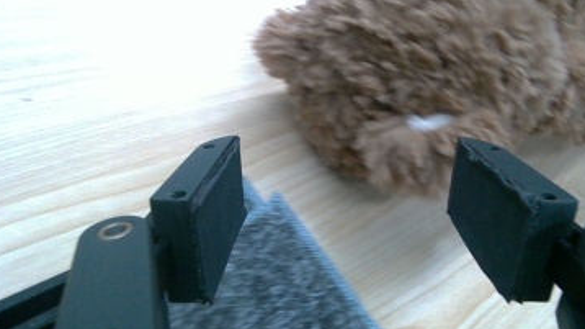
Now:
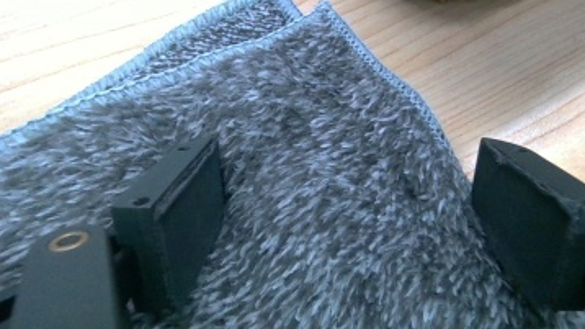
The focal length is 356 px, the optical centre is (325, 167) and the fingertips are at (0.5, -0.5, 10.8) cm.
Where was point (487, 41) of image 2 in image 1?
[392, 215]
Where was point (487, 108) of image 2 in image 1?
[389, 270]
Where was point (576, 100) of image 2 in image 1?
[449, 264]
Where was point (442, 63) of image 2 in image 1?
[359, 232]
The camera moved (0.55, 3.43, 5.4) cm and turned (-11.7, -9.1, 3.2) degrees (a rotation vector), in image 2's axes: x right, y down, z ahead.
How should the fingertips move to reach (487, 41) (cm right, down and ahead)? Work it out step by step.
Match in image 1: (392, 215)
Lens distortion: small
With the camera's turn undone = (392, 215) rotated by (11.7, 9.1, -3.2) degrees = (453, 137)
Disparity in y = 137 - 41 = 96 px
Pixels from centre = 137 - 167 = -30 px
Depth = (focal length * move down - pixels from centre * move ahead) / disparity = (356 * 3.43 - (-30) * 5.4) / 96 = (1221.08 - (-162)) / 96 = 1383.08 / 96 = 14.4 cm
Right of the camera = (x - centre x) * depth / focal length = (487 - 325) * 14.4 / 356 = 6.6 cm
Down from the camera = (y - centre y) * depth / focal length = (41 - 167) * 14.4 / 356 = -5.1 cm
From the fingertips = (right, down, depth) - fingertips = (6.6, -5.1, 14.4) - (0.5, -0.5, 10.8) = (6.1, -4.6, 3.6) cm
Between the fingers? no
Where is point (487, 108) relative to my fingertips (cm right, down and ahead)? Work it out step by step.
Match in image 1: (389, 270)
Lens distortion: small
With the camera's turn undone = (389, 270) rotated by (11.7, 9.1, -3.2) degrees = (450, 192)
Disparity in y = 192 - 108 = 84 px
Pixels from centre = 192 - 167 = 25 px
Depth = (focal length * move down - pixels from centre * move ahead) / disparity = (356 * 3.43 - 25 * 5.4) / 84 = (1221.08 - 135) / 84 = 1086.08 / 84 = 12.9 cm
Right of the camera = (x - centre x) * depth / focal length = (487 - 325) * 12.9 / 356 = 5.9 cm
Down from the camera = (y - centre y) * depth / focal length = (108 - 167) * 12.9 / 356 = -2.1 cm
From the fingertips = (right, down, depth) - fingertips = (5.9, -2.1, 12.9) - (0.5, -0.5, 10.8) = (5.4, -1.6, 2.1) cm
Between the fingers? no
